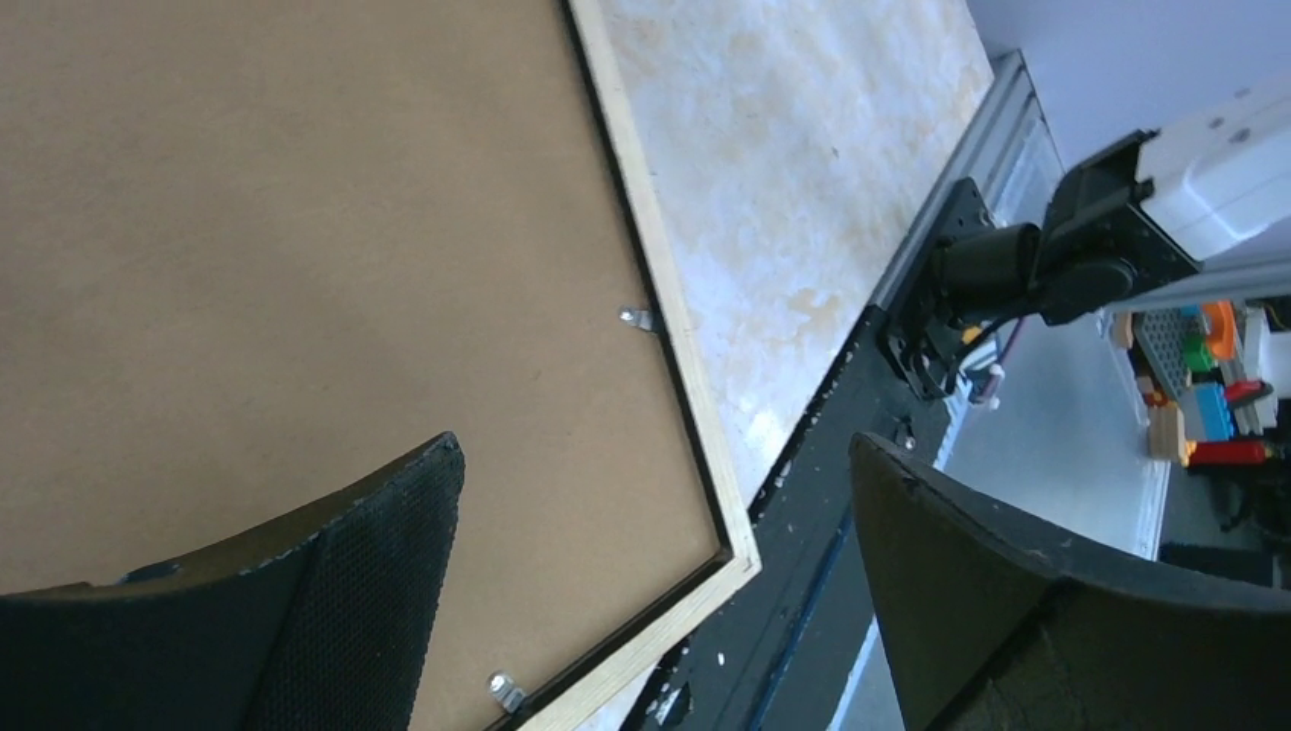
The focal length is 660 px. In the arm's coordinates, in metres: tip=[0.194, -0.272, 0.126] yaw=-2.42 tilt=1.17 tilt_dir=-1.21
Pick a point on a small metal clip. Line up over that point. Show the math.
Small metal clip: at (504, 692)
Where the gripper would land: (456, 459)
Offset right in the image ≈ 0.025 m
Offset up in the image ≈ -0.084 m
Image right, in the arm's axes = (cos(yaw), sin(yaw)) = (cos(-2.42), sin(-2.42)) = (-0.751, -0.661)
Image up, in the arm's axes = (-sin(yaw), cos(yaw)) = (0.661, -0.751)
Move = offset right × image right + offset up × image up = 0.025 × (-0.751, -0.661) + (-0.084) × (0.661, -0.751) = (-0.074, 0.047) m
Goal = tip + move = (0.194, -0.272) + (-0.074, 0.047) = (0.120, -0.225) m
Length of the move = √((-0.074)² + 0.047²) = 0.088 m
Already lined up (within 0.02 m)? 0.088 ≥ 0.02, so no
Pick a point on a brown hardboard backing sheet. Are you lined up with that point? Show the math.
Brown hardboard backing sheet: at (320, 277)
Where the gripper would land: (456, 459)
Offset right in the image ≈ -0.050 m
Offset up in the image ≈ 0.056 m
Image right, in the arm's axes = (cos(yaw), sin(yaw)) = (cos(-2.42), sin(-2.42)) = (-0.751, -0.661)
Image up, in the arm's axes = (-sin(yaw), cos(yaw)) = (0.661, -0.751)
Move = offset right × image right + offset up × image up = -0.050 × (-0.751, -0.661) + 0.056 × (0.661, -0.751) = (0.075, -0.009) m
Goal = tip + move = (0.194, -0.272) + (0.075, -0.009) = (0.269, -0.281) m
Length of the move = √(0.075² + (-0.009)²) = 0.076 m
Lined up (within 0.02 m)? 0.076 ≥ 0.02, so no
